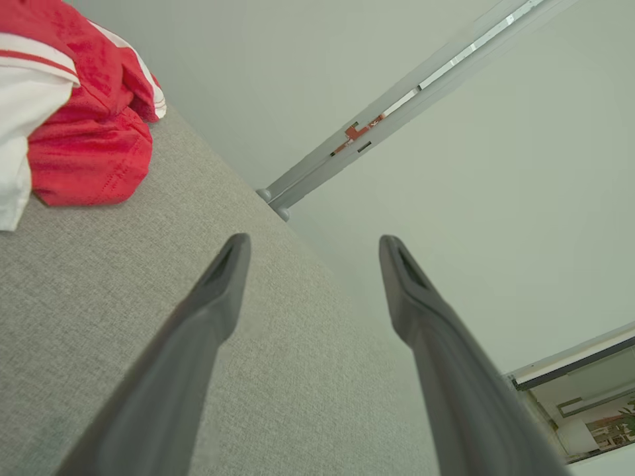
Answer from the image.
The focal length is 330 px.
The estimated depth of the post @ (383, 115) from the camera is 0.684 meters.
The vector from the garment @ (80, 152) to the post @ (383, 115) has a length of 0.602 meters.
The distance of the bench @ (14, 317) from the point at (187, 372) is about 0.153 meters.
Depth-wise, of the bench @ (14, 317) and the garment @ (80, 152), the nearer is the bench.
